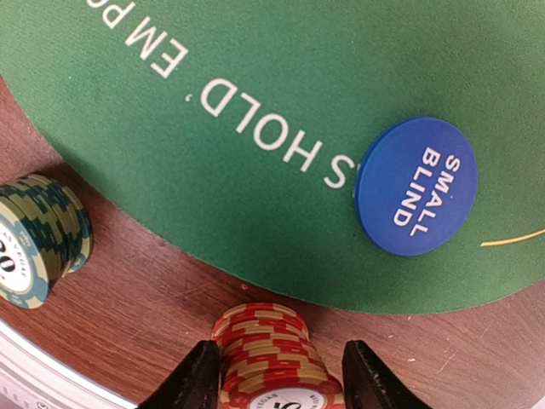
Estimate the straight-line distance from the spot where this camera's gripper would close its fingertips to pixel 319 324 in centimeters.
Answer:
2.5

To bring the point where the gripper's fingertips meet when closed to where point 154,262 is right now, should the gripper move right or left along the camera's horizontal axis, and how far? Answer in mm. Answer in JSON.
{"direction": "left", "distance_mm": 46}

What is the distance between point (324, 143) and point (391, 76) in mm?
30

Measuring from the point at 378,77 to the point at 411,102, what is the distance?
14mm

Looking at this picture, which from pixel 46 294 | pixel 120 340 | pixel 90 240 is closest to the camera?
pixel 46 294

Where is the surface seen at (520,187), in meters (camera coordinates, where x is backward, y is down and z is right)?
(-0.094, -0.007, 0.106)

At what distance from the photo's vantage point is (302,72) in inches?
2.98

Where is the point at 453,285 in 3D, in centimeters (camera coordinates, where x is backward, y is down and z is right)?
(-10.8, 3.7, 7.8)

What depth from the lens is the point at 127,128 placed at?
0.077 meters

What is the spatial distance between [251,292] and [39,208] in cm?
7.8

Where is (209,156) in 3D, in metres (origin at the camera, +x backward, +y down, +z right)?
(-0.082, -0.013, -0.020)

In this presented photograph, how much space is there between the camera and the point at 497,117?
83 mm

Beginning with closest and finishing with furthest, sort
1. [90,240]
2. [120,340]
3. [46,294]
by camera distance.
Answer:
[46,294]
[90,240]
[120,340]

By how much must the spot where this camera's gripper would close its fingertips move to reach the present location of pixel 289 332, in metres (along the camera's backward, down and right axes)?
(-0.003, -0.009, 0.003)

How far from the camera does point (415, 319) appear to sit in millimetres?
116

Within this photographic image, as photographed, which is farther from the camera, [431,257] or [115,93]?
[431,257]

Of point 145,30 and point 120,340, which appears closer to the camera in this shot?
point 145,30

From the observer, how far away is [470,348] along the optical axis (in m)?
0.132

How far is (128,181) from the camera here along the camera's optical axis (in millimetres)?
83

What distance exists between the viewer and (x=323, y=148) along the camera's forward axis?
0.275 ft

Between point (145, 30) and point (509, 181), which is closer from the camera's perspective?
point (145, 30)

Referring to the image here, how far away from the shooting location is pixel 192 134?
80mm

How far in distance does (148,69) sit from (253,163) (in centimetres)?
4.2

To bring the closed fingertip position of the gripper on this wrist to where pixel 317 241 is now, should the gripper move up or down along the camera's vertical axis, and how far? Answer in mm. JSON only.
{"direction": "up", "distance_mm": 42}

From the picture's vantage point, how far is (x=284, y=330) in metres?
0.096

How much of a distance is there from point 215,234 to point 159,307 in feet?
0.141

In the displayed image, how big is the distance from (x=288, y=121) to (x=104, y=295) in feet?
0.323
